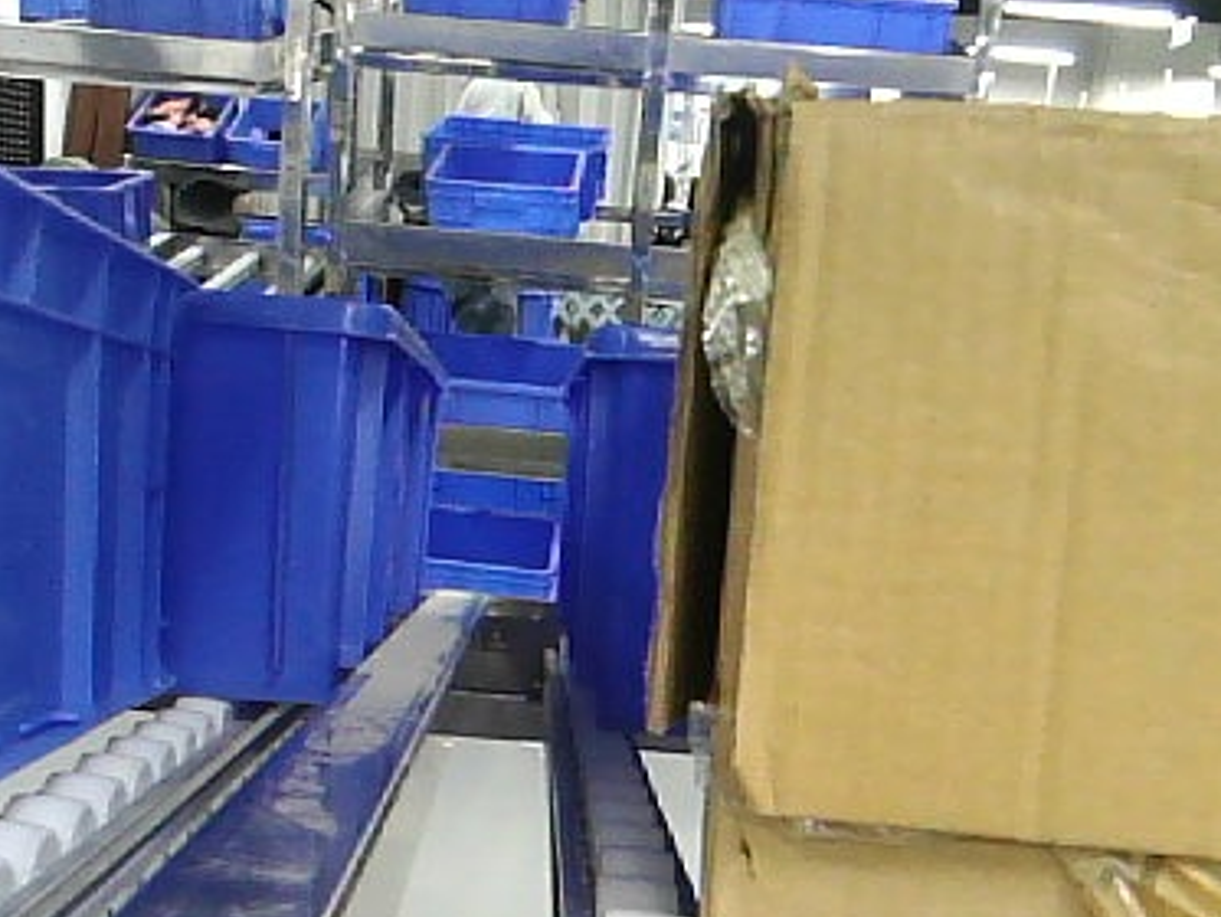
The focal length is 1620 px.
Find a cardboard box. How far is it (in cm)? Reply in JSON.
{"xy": [1130, 528], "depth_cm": 33.9}
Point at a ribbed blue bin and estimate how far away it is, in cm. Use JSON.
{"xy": [302, 407], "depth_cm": 66.0}
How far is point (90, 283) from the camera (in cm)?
53.0
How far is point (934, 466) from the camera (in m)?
0.342
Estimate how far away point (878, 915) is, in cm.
35.7
